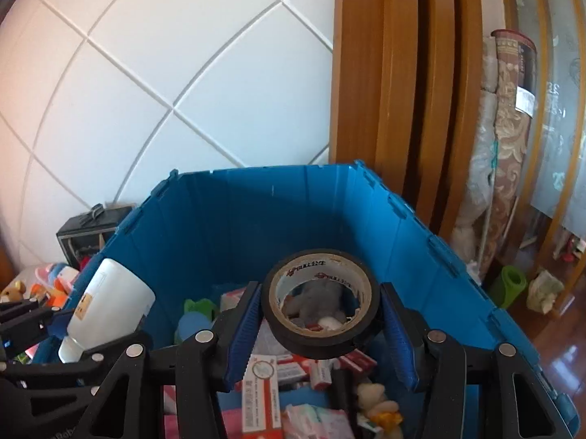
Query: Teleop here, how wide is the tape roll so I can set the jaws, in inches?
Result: 2.0
